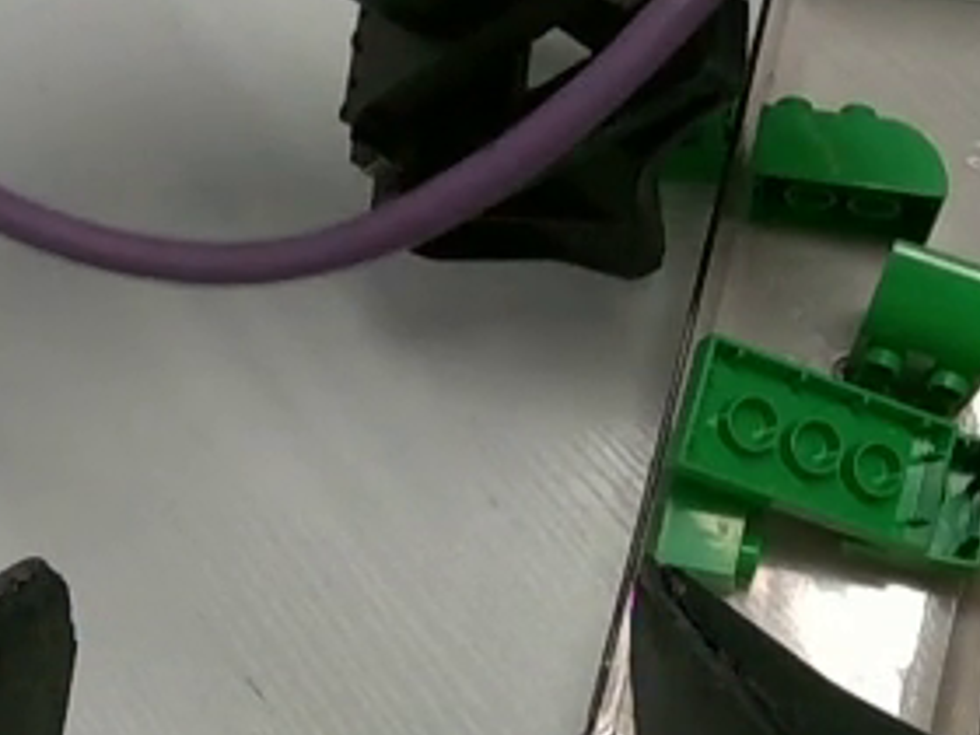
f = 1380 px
<question>Would you say the dark green lego near (x=852, y=169) is wider than 9cm?</question>
<answer>no</answer>
<question>What's the camera depth reading for the dark green lego near (x=852, y=169)?</question>
<answer>About 33.7cm from the camera.</answer>
